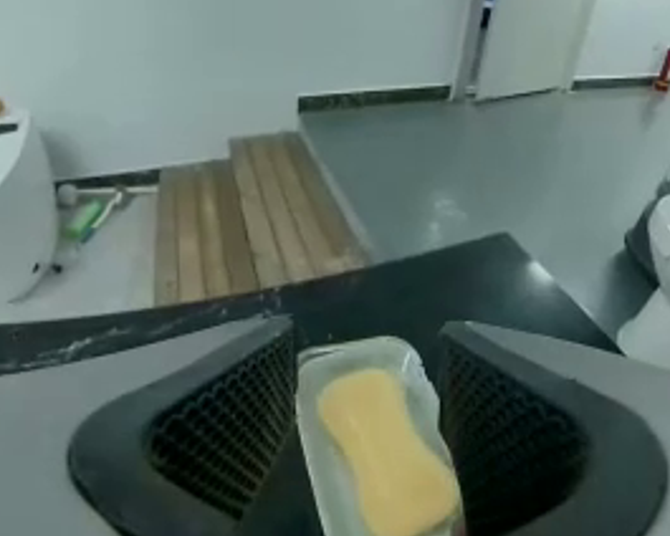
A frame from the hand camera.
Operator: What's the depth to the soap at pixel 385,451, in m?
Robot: 0.21
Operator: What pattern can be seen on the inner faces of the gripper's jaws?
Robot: They have a dark grid-like lattice pattern.
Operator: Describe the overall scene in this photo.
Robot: A gripper with two dark-padded jaws is over a glossy black countertop in a room with white walls and a shiny grey floor. Beyond the counter are wooden planked steps, a white rounded object on the left with brushes lying near it, and a door in the background.
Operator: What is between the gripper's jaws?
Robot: A pale dish with a yellow bar on it
